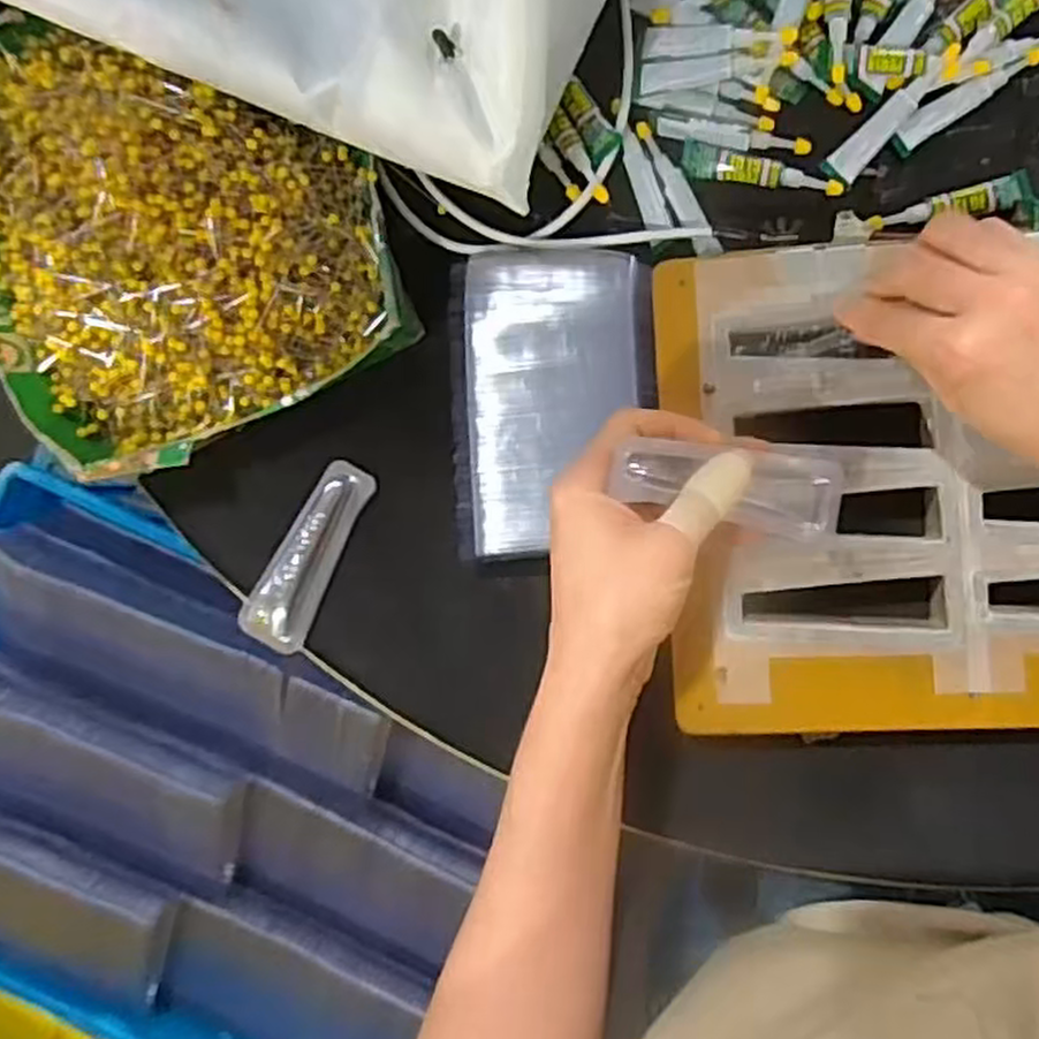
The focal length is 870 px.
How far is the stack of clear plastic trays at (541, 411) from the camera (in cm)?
44.1
